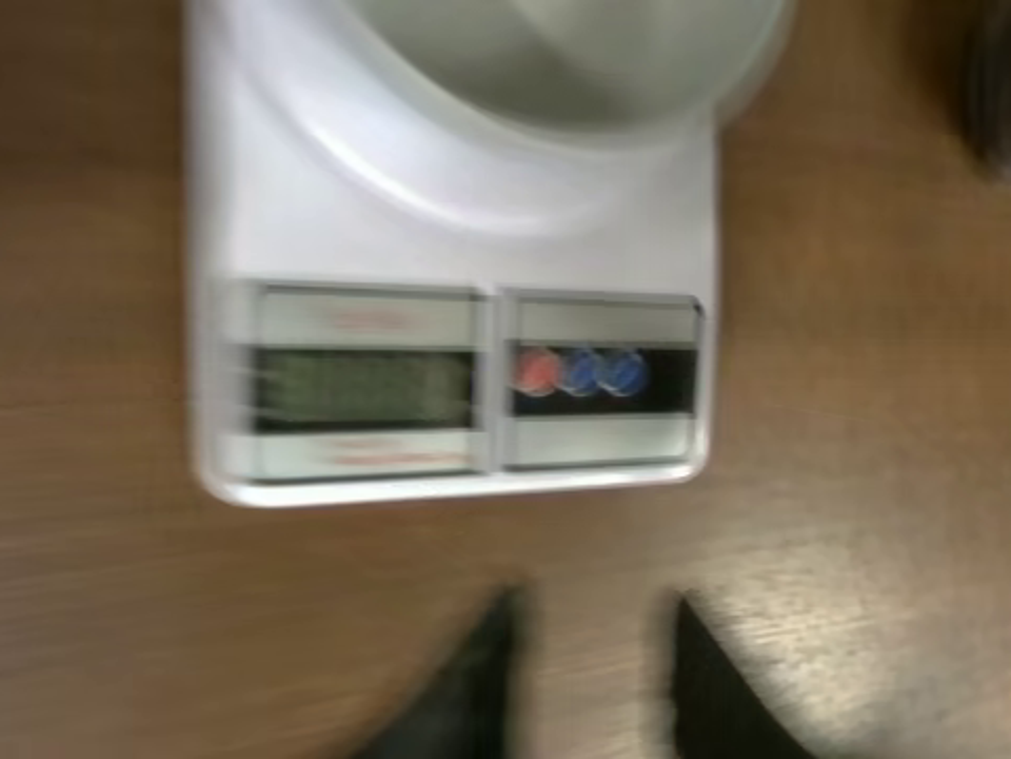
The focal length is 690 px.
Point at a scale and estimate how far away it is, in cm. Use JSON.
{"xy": [451, 273], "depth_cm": 20.0}
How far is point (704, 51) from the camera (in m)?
0.17
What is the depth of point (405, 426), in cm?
20.0
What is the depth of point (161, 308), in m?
0.19
